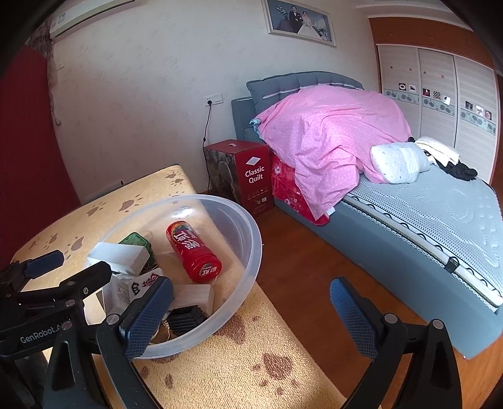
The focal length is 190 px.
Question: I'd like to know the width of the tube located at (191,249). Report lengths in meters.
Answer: 0.030 m

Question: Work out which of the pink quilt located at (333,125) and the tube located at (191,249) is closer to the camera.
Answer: the tube

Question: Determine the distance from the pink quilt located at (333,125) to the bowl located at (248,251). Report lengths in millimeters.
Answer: 944 mm

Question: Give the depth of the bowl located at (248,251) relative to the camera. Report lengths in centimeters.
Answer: 18.1 cm

